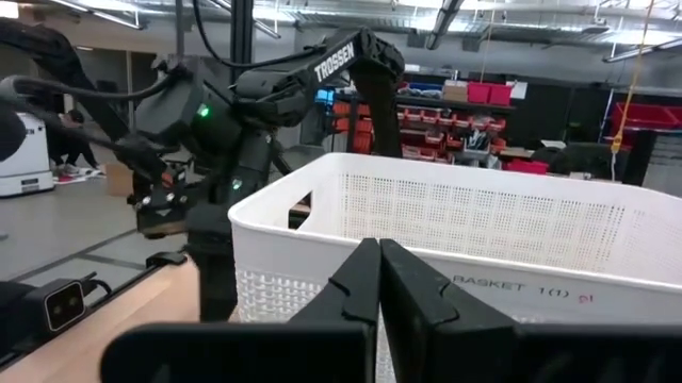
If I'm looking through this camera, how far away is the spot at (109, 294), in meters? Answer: About 0.449 m
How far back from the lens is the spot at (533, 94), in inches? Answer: About 133.5 in
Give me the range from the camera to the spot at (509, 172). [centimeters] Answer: About 39.2 cm
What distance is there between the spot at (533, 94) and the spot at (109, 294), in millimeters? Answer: About 3841 mm
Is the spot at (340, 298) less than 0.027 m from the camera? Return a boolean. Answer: False
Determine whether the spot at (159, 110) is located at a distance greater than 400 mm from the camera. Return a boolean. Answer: False
